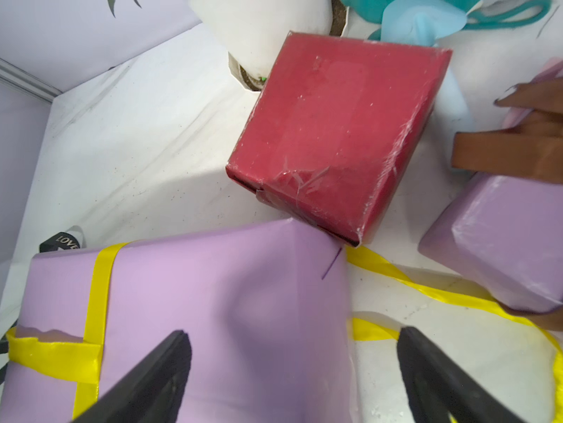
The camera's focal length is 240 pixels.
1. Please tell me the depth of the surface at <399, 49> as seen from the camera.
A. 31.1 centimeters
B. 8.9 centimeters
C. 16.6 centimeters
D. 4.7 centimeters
C.
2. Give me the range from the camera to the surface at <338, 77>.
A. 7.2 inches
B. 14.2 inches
A.
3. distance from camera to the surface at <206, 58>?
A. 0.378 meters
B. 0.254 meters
A.
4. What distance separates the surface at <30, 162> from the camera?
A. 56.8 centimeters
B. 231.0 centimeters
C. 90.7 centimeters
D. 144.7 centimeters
A.
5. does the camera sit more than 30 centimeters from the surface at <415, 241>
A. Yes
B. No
B.
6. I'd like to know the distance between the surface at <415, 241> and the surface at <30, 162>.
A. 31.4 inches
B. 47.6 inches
A.
